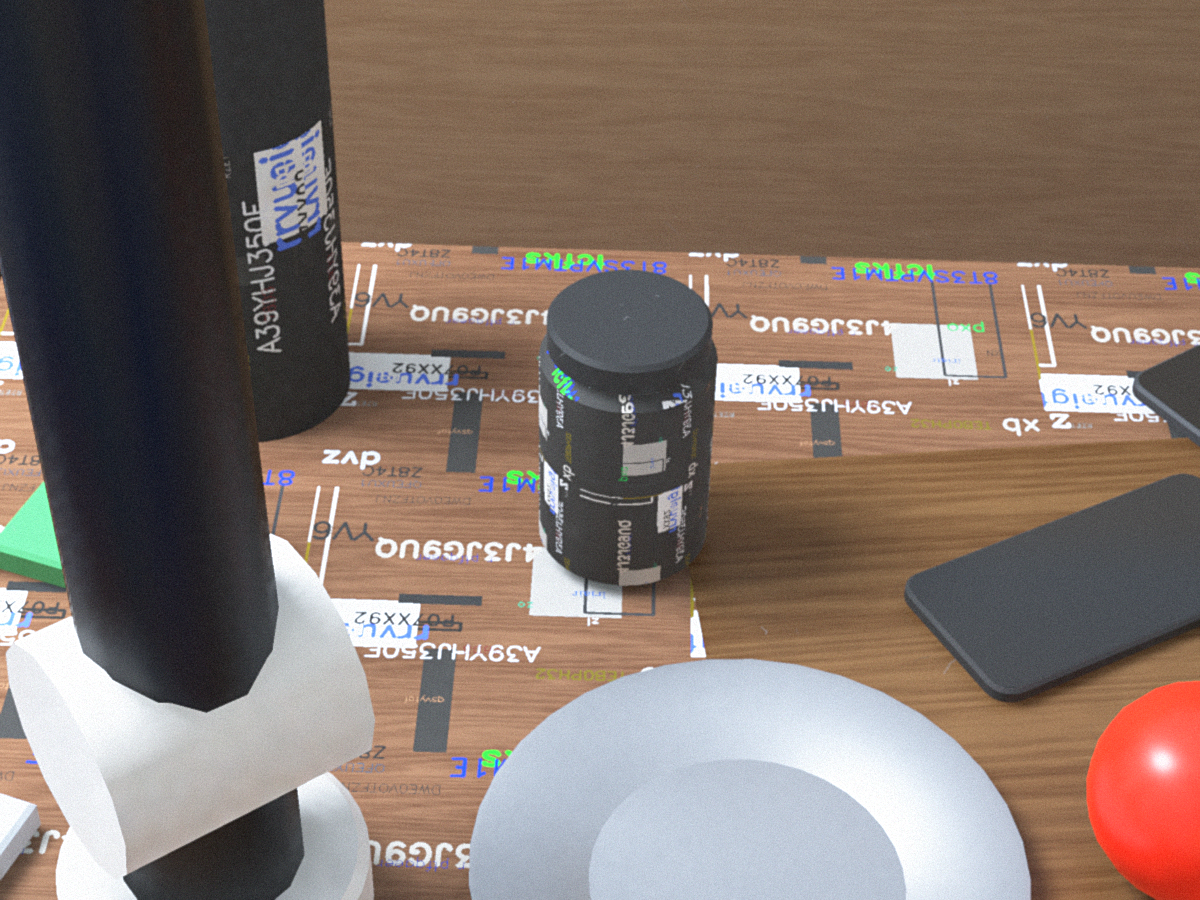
Q: I'm checking: the jar at (626, 426) further than 200cm from the camera? Answer in JSON.
A: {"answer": false}
Q: How much more distant than the surface at (59, 664) is the surface at (624, 731)? (Unit: cm) Answer in JSON.
A: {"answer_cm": 17.4}
Q: dist the surface at (4, 545) to the surface at (59, 664)? (Unit: cm) Answer in JSON.
A: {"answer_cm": 25.6}
Q: How far is the jar at (626, 426) away from the surface at (1156, 563)? (Unit: cm) Answer in JSON.
A: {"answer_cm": 24.4}
